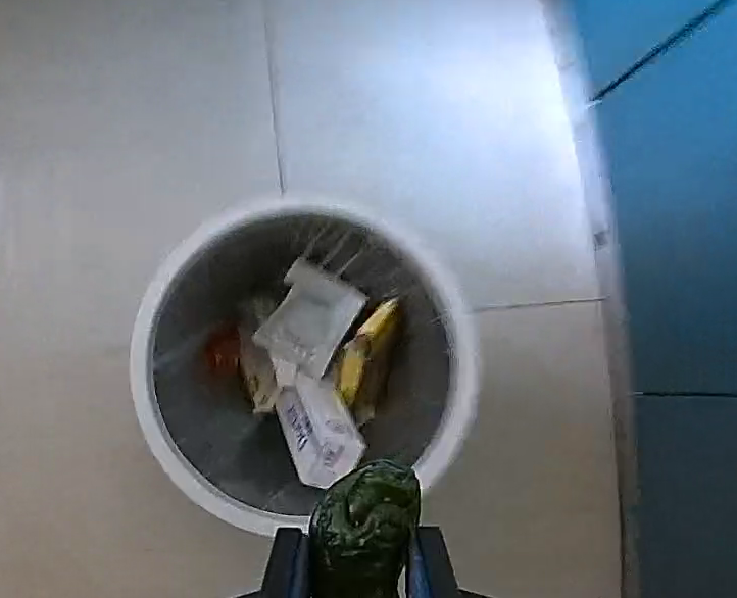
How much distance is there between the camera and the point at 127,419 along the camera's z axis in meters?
0.639

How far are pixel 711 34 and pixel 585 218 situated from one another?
32.8 cm

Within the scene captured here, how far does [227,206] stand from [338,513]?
0.612 m

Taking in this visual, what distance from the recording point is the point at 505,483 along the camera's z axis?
27.14 inches

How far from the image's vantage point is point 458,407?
433 mm

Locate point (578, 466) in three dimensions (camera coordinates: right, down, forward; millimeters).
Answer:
(257, 199, 707)

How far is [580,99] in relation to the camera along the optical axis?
67.6 centimetres

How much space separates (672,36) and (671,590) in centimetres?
56.5

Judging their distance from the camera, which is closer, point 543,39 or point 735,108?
point 735,108

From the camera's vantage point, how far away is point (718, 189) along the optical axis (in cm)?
47.3

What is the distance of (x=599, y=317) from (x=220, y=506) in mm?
518

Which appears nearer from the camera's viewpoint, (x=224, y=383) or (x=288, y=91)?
(x=224, y=383)

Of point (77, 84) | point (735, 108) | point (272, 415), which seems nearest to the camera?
point (735, 108)

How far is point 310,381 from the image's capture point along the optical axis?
521mm

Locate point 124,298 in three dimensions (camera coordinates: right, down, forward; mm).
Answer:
(-271, -5, 656)

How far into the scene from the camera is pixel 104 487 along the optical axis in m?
0.624

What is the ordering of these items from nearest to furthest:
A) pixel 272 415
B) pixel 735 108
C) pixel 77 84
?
pixel 735 108
pixel 272 415
pixel 77 84

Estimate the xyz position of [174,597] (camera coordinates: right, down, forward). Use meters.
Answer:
(-0.221, 0.332, 0.619)

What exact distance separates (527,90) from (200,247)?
20.46 inches

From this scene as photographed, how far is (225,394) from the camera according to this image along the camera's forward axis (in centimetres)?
56.2

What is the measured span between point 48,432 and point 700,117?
2.408ft

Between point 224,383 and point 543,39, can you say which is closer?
point 224,383

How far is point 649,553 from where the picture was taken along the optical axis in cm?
61.0
